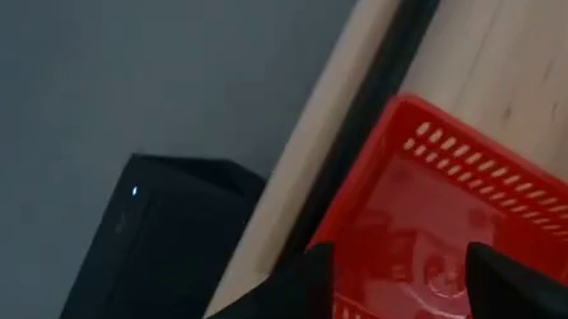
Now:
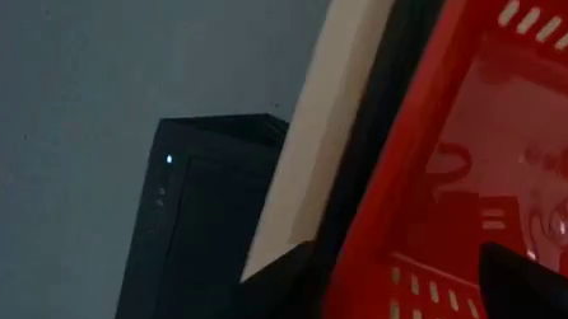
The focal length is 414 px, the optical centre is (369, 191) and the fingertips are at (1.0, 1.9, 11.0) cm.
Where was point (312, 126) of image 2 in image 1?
[284, 184]
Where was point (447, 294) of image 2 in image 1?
out of view
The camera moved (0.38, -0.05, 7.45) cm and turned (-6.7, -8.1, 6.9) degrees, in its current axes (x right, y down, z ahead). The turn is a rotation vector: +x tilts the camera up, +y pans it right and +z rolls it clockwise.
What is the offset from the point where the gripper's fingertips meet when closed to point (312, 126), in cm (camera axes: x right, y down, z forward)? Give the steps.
In image 1: (284, 184)
Lens distortion: small
Corrected for the turn = (284, 184) rotated by (6.7, 8.1, -6.9) degrees = (340, 143)
Disparity in x = 340 − 312 = 28 px
Pixels from centre = 340 − 369 = -29 px
Depth = (focal length × move right − pixels from centre × move ahead) ÷ disparity = (414 × 0.38 − (-29) × 7.45) ÷ 28 = (157.32 − (-216.05)) ÷ 28 = 373.37 ÷ 28 = 13.3 cm
Right of the camera = (x − centre x) × depth ÷ focal length = (312 − 369) × 13.3 ÷ 414 = -1.8 cm
Down from the camera = (y − centre y) × depth ÷ focal length = (126 − 191) × 13.3 ÷ 414 = -2.1 cm
Offset = (right, down, depth) − fingertips = (-1.8, -2.1, 13.3) − (1.0, 1.9, 11.0) = (-2.8, -4.0, 2.3) cm
Is that point where the fingertips would close? no
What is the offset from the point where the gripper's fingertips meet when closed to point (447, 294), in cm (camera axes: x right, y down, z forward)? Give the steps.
In image 1: out of view, so can't triangulate
Depth by eye ≈ 13.7 cm
Right of the camera = (x − centre x) × depth ÷ focal length = (447 − 369) × 13.7 ÷ 414 = 2.6 cm
Down from the camera = (y − centre y) × depth ÷ focal length = (294 − 191) × 13.7 ÷ 414 = 3.4 cm
Offset = (right, down, depth) − fingertips = (2.6, 3.4, 13.7) − (1.0, 1.9, 11.0) = (1.6, 1.5, 2.7) cm
Is that point where the fingertips would close? no
